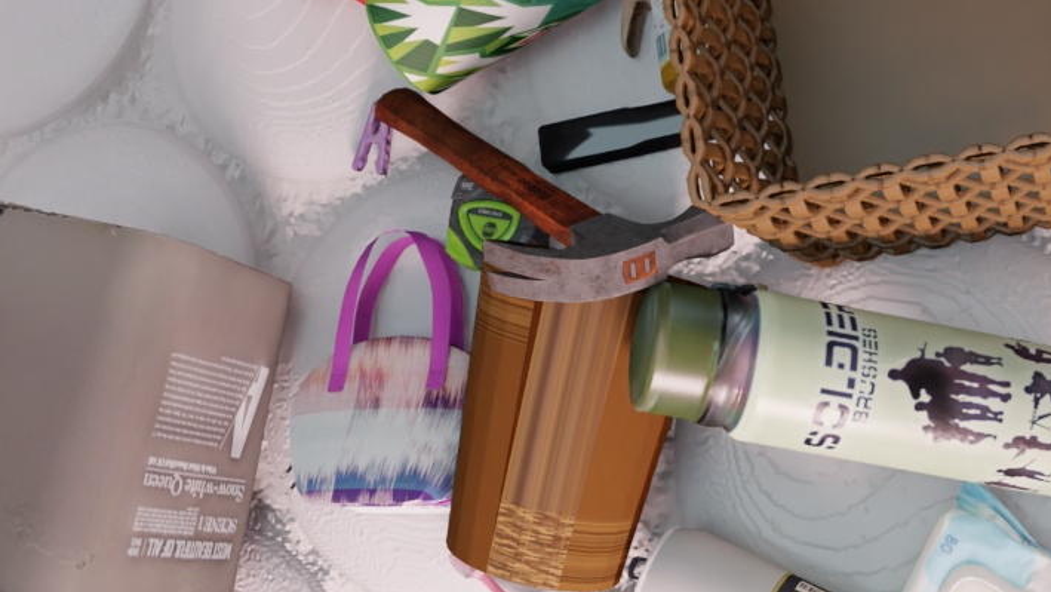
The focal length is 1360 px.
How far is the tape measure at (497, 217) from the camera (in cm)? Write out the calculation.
Edge pixels: (453, 187), (548, 246)
Physical size across the view ≈ 6.9 cm
Size in pixels = √((548 − 453)² + (246 − 187)²) = 112 px
Depth = focal length × physical size ÷ size in pixels = 1360 × 6.9 ÷ 112 = 83.8 cm
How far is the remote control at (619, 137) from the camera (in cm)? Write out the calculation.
Edge pixels: (538, 151), (680, 122)
Physical size across the view ≈ 8.8 cm
Size in pixels = √((680 − 538)² + (151 − 122)²) = 145 px
Depth = focal length × physical size ÷ size in pixels = 1360 × 8.8 ÷ 145 = 82.5 cm
